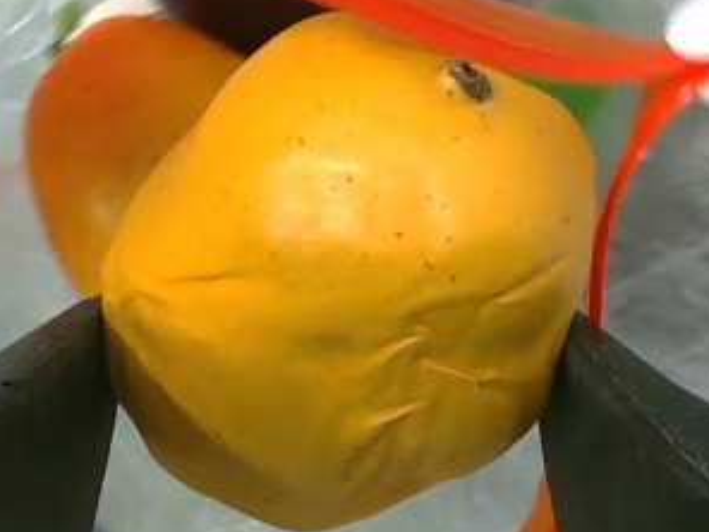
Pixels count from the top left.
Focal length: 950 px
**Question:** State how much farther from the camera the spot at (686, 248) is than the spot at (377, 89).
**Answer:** approximately 7.5 in

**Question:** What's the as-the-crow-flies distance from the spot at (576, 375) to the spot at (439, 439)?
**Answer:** approximately 0.8 in

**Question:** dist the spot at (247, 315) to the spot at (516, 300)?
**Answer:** approximately 1.3 in

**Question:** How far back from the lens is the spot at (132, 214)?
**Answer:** approximately 5.0 in

